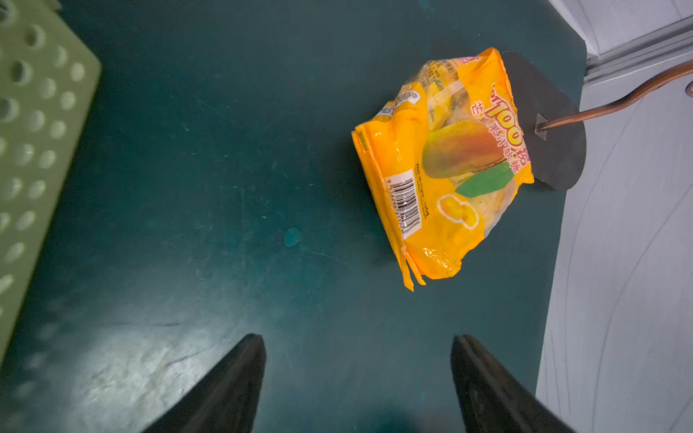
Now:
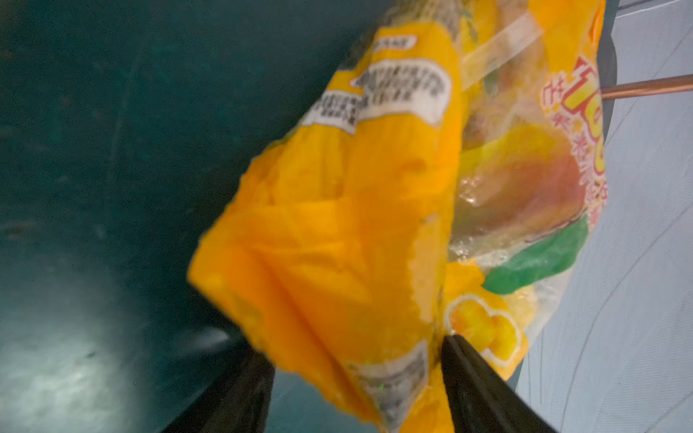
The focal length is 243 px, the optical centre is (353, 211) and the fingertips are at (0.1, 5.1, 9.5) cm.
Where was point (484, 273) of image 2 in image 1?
[455, 186]
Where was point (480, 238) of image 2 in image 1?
[449, 169]
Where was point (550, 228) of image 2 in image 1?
[484, 166]
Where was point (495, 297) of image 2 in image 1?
[462, 197]
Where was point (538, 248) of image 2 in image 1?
[480, 176]
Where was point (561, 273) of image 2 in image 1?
[497, 190]
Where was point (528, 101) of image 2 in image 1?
[463, 112]
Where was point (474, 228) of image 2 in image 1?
[445, 164]
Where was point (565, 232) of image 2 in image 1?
[494, 169]
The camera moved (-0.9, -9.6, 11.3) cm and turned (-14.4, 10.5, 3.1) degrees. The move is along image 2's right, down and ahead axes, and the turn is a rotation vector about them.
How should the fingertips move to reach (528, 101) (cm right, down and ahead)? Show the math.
Same point in image 1: (463, 112)
Lens distortion: small
Corrected for the turn = (463, 112) rotated by (14.4, -10.5, -3.1) degrees = (417, 35)
Parallax in x = 417 - 528 = -111 px
Pixels from centre = 417 - 353 = 64 px
Depth = (focal length * move right - pixels from centre * move ahead) / parallax = (243 * (-0.9) - 64 * 11.3) / (-111) = (-218.7 - 723.2) / (-111) = -941.9 / (-111) = 8.5 cm
Right of the camera ≈ 6.1 cm
Down from the camera ≈ -3.6 cm
From the fingertips = (right, down, depth) - fingertips = (6.1, -3.6, 8.5) - (0.1, 5.1, 9.5) = (6.0, -8.7, -1.0) cm
Between the fingers? no
